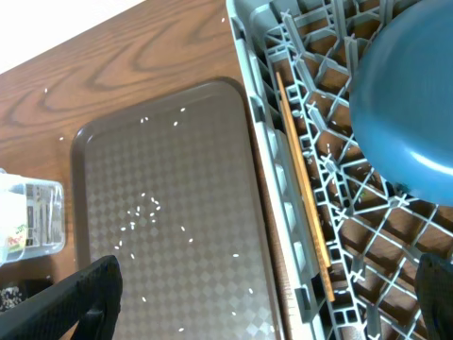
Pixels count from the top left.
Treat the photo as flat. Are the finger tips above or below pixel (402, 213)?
below

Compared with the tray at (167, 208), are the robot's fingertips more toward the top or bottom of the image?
bottom

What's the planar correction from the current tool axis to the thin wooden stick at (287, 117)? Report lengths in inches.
right 0.7, then down 1.0

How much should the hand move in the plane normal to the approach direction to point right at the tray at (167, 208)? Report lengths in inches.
left 5.8, then down 6.2

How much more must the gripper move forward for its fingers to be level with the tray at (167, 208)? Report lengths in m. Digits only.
0.295

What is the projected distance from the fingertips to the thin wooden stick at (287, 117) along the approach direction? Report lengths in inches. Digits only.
11.4

